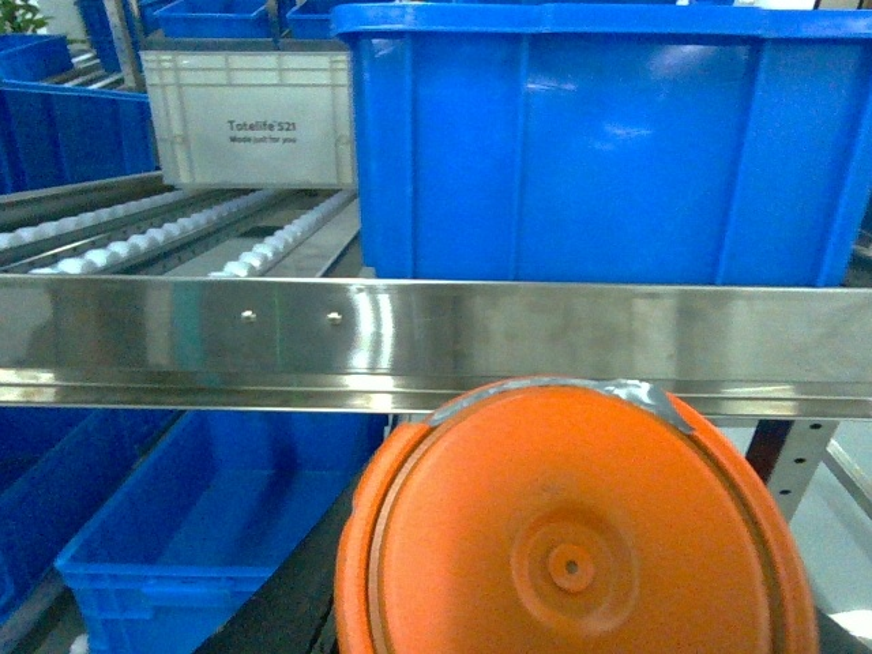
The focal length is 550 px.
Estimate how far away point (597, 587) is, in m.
0.07
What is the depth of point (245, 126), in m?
0.94
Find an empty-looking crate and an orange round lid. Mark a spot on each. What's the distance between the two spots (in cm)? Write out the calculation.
Empty-looking crate: at (64, 457), depth ≈ 85.0 cm
Orange round lid: at (555, 517), depth ≈ 7.0 cm
Difference across the image ≈ 63.2 cm
Depth difference = 85.0 - 7.0 = 78.0 cm
Straight-line distance = √(difference across the image² + depth difference²) = √(63.2² + 78.0²) = 100.4 cm
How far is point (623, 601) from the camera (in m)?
0.07
